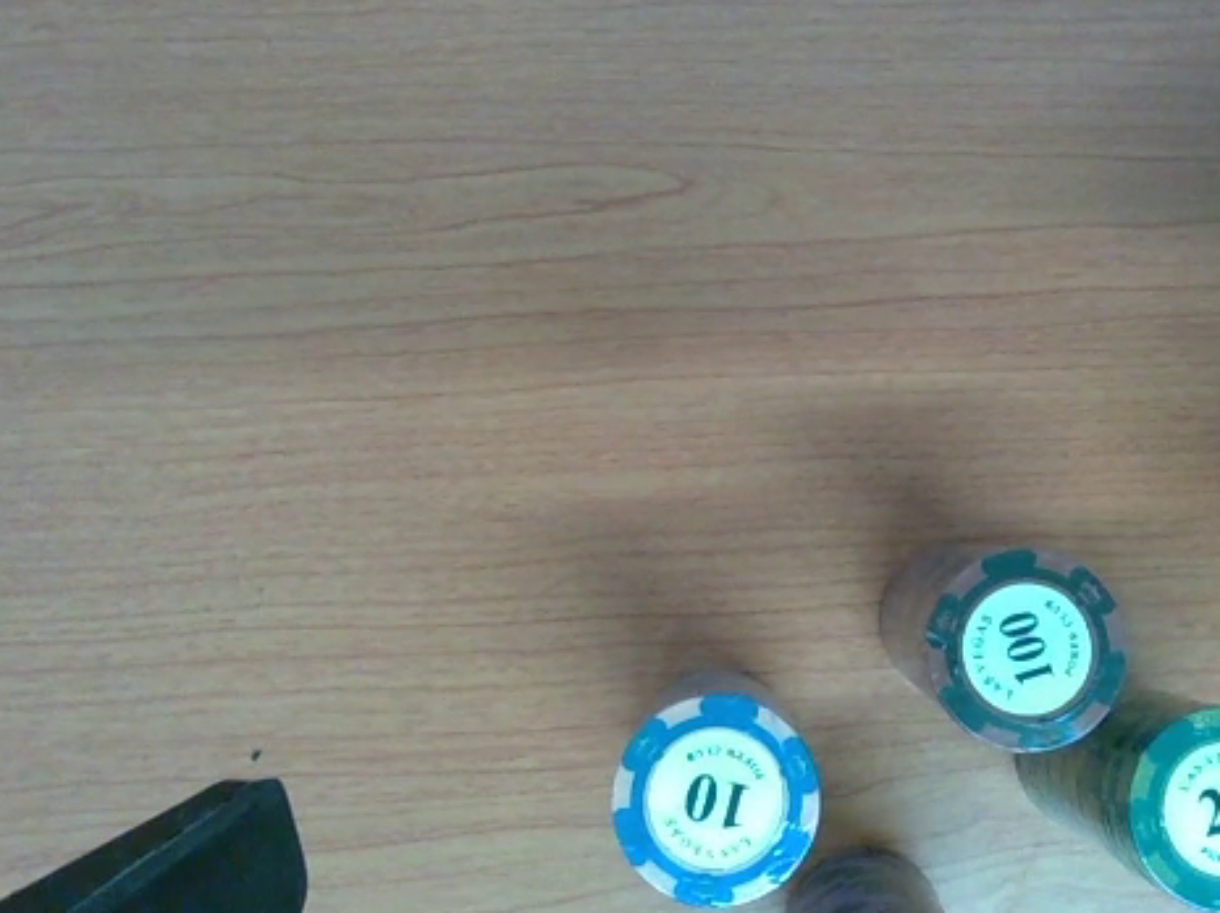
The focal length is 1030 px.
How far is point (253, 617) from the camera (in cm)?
26.1
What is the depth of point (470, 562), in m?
0.27
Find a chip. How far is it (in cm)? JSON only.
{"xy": [714, 783], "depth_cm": 19.5}
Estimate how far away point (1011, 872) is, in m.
0.26
